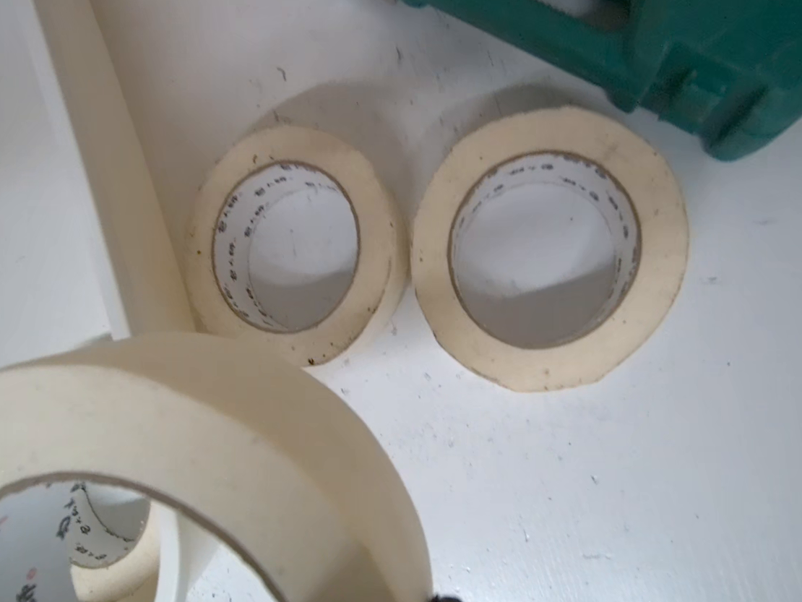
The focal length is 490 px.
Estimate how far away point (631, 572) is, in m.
0.241
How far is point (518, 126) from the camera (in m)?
0.214
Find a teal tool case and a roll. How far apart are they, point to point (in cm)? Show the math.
Teal tool case: at (753, 16), depth: about 17.9 cm
Roll: at (570, 149), depth: about 20.9 cm
Difference in the image plane: about 6.4 cm
Depth difference = 20.9 - 17.9 = 3.0 cm
Distance = sqrt(difference in the image plane^2 + depth difference^2) = sqrt(6.4^2 + 3.0^2) = 7.1 cm
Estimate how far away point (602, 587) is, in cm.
24.4
